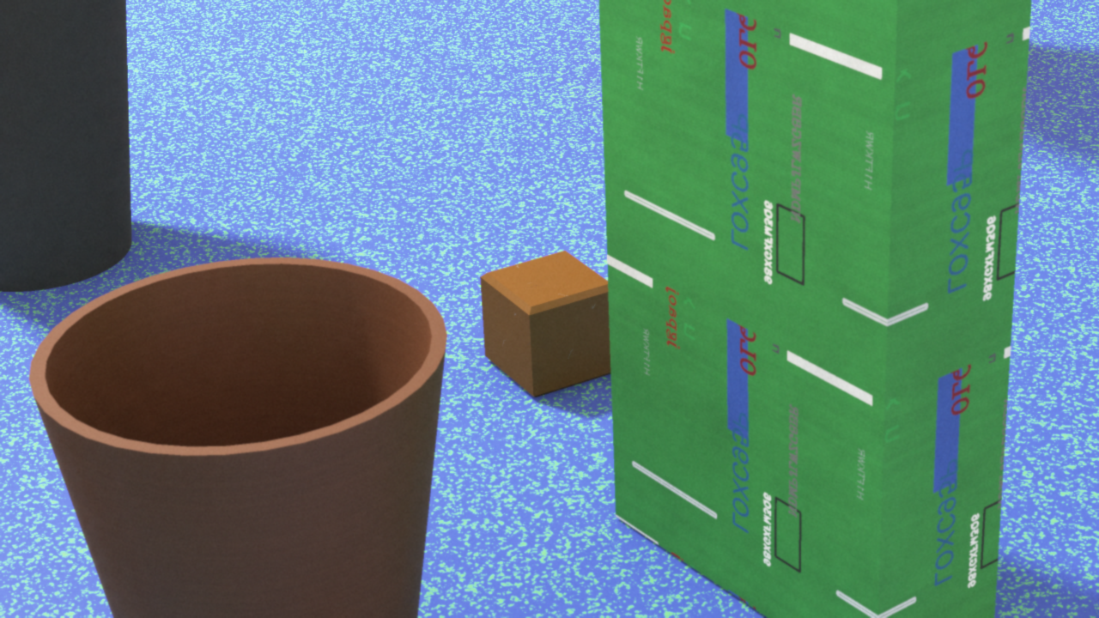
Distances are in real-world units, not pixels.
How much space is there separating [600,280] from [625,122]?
108mm

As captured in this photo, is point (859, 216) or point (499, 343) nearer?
point (859, 216)

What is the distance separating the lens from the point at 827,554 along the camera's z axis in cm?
45.3

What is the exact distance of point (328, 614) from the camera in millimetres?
426

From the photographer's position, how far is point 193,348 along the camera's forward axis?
1.535 feet

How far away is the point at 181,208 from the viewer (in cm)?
68.1

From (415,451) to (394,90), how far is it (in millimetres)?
353

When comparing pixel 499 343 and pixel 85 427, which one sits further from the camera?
pixel 499 343

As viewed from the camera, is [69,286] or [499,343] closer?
[499,343]

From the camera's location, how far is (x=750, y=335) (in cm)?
45.1

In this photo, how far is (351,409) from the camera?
0.470 meters

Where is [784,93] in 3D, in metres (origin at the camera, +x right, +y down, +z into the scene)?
(0.044, -0.040, 0.419)

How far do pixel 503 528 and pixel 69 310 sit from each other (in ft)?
0.561

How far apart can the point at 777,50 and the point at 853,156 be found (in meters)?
0.026

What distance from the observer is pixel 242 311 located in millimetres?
469

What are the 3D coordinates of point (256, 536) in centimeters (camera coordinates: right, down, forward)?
(-5.4, 4.2, 40.9)

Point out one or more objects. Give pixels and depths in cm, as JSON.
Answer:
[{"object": "block", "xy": [547, 323], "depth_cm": 55.9}]

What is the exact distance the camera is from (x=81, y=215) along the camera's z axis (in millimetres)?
629
